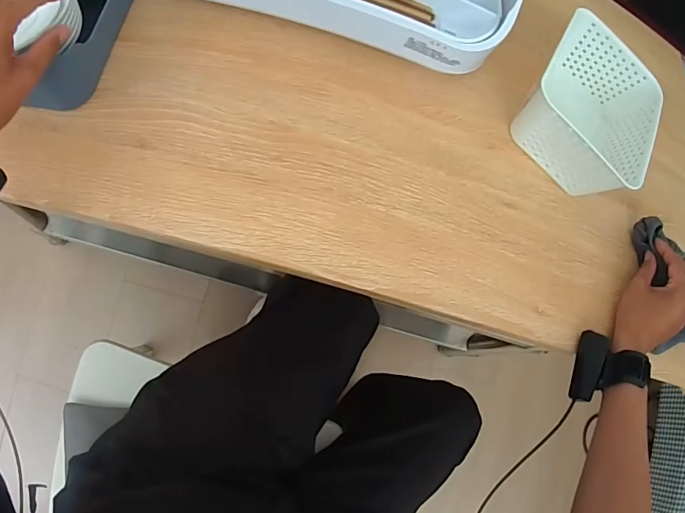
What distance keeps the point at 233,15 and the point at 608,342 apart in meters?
0.521

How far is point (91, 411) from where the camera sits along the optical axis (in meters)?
0.601

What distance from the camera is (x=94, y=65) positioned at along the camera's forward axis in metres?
0.379

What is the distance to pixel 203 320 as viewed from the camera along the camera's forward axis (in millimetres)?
1134

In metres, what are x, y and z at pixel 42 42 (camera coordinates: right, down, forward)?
(-0.202, -0.159, 0.271)

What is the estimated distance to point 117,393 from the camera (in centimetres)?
60.9

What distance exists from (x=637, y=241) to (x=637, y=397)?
0.198 m

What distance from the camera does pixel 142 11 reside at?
439mm

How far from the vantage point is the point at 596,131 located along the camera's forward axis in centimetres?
52.7

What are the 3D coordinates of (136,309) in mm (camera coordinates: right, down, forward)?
(-479, 122, 1052)

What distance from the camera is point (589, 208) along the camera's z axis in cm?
53.3

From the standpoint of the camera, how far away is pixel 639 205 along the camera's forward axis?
0.570m

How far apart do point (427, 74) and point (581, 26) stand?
224 millimetres

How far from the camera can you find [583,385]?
44.9cm

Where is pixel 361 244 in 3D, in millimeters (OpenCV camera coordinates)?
(17, -10, 431)

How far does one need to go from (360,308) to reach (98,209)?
49.0 centimetres
